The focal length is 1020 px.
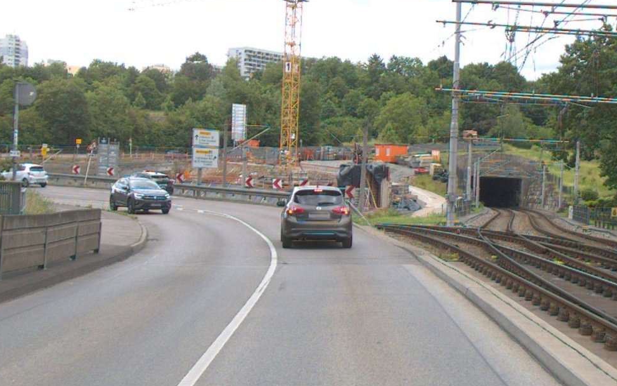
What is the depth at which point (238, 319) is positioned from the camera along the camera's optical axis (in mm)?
11937

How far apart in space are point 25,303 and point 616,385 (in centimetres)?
814

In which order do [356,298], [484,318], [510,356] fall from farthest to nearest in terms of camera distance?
1. [356,298]
2. [484,318]
3. [510,356]

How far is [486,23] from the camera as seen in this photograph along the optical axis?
1381 inches

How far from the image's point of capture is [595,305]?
558 inches

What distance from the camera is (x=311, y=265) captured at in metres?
20.5

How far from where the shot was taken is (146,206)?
45.2m

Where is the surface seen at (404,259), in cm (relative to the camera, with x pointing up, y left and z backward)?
(-137, -209, -2219)

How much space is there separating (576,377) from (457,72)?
49568mm

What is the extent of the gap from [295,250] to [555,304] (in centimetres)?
1174

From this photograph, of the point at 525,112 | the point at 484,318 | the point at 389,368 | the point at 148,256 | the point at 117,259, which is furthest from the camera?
the point at 525,112

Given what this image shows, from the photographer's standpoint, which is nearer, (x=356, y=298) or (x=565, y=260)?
(x=356, y=298)

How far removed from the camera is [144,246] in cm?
2625

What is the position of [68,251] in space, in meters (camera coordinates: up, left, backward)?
(-0.92, 4.01, -17.47)

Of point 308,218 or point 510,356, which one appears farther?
point 308,218

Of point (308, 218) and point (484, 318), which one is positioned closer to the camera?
point (484, 318)

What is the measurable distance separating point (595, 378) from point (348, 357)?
2.44 meters

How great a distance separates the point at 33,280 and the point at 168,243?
1316cm

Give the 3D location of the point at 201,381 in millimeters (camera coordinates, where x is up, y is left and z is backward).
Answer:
(-1412, 836, -8159)

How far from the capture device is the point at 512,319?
11292 mm

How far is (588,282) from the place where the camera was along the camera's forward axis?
59.1 ft

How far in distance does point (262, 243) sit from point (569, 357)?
1922cm

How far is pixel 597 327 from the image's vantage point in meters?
11.4
